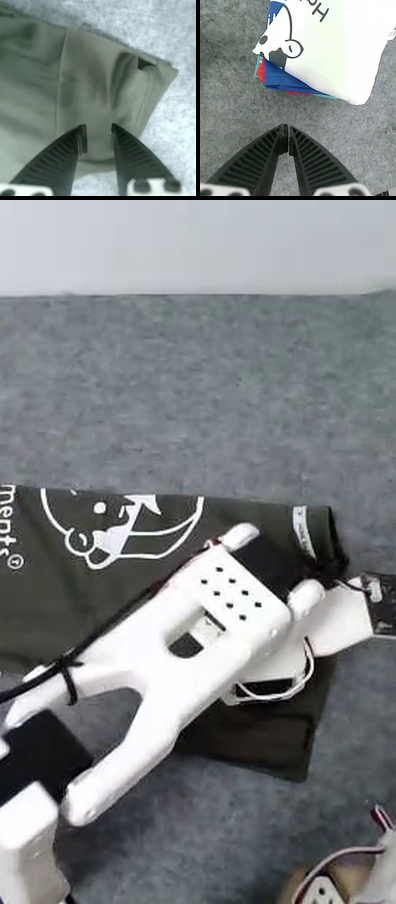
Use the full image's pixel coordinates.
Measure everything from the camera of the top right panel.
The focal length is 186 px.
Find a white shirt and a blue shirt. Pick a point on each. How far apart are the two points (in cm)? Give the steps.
White shirt: at (338, 45), depth: about 22.3 cm
Blue shirt: at (285, 78), depth: about 22.0 cm
Gap in the image plane: about 7.5 cm
Depth gap = 22.3 - 22.0 = 0.3 cm
Straight-line distance = sqrt(gap in the image plane^2 + depth gap^2) = sqrt(7.5^2 + 0.3^2) = 7.5 cm
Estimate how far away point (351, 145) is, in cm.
30.6
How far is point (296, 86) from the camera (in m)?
0.222
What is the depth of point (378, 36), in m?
0.226
